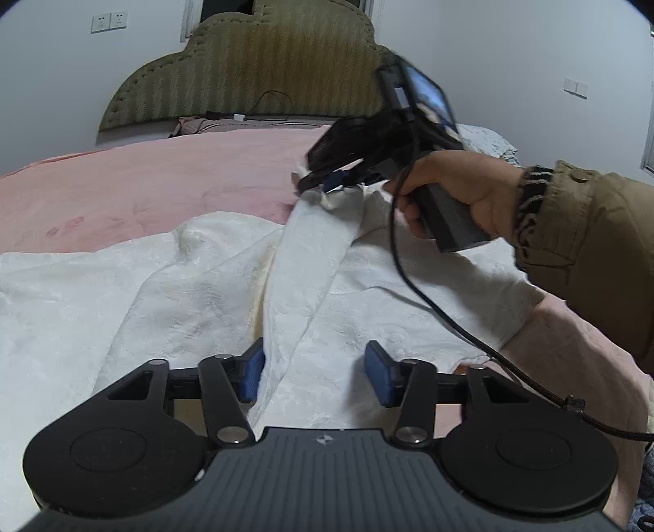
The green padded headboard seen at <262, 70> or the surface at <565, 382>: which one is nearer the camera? The surface at <565, 382>.
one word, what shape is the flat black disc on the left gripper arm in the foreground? round
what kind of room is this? a bedroom
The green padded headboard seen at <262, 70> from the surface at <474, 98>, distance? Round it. Approx. 142 centimeters.
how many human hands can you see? just one
